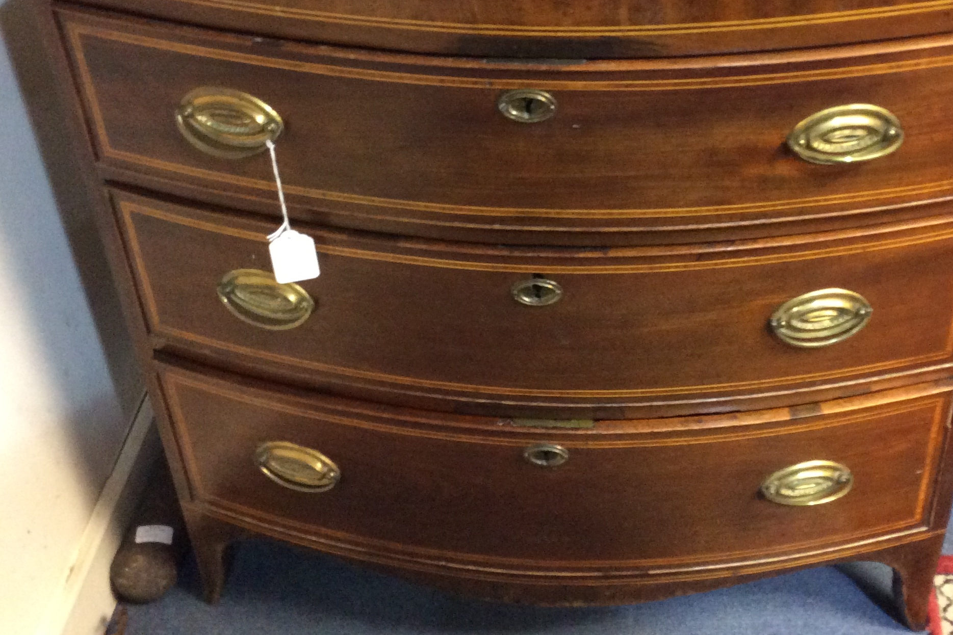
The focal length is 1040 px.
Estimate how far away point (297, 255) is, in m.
0.908
